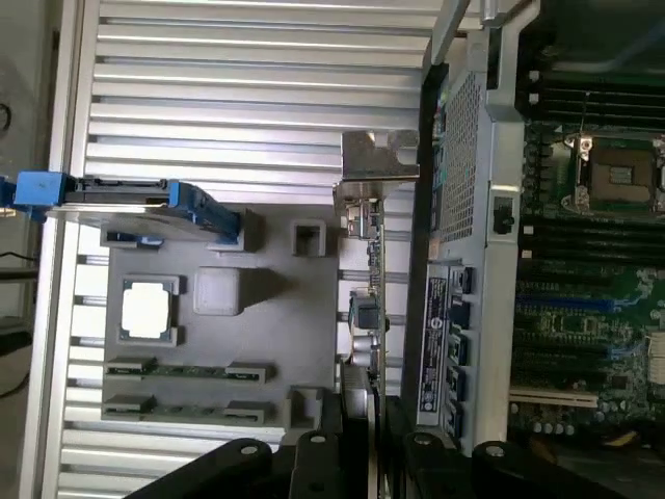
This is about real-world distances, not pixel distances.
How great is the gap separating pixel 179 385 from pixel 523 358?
309 mm

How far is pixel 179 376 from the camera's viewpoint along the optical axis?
355 millimetres

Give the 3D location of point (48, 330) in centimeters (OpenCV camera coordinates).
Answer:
(-27.5, 7.4, 39.2)

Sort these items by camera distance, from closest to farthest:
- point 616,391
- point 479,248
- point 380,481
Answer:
point 380,481
point 479,248
point 616,391

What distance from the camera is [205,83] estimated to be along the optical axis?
402mm

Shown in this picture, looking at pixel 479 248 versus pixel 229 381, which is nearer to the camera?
pixel 479 248

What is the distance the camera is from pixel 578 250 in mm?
354

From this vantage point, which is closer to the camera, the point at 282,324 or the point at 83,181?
the point at 83,181

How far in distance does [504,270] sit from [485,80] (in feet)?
0.361

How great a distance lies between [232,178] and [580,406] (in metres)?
0.373

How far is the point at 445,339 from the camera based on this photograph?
1.181ft

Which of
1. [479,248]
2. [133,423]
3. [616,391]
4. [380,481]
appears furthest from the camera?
[133,423]

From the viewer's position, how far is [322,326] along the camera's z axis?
37.6 cm

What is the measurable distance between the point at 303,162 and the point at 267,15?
15.5 cm

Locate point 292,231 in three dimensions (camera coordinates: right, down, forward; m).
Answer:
(-0.033, -0.019, 0.341)

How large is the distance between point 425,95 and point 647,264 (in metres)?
0.244

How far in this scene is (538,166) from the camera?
14.12 inches

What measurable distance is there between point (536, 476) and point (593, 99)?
1.244ft

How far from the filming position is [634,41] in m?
0.317

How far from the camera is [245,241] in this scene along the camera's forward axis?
0.347 meters

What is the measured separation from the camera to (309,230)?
14.05 inches

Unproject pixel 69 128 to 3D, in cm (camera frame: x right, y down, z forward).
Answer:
(-26.8, -12.8, 41.2)

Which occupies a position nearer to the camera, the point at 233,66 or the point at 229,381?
the point at 229,381
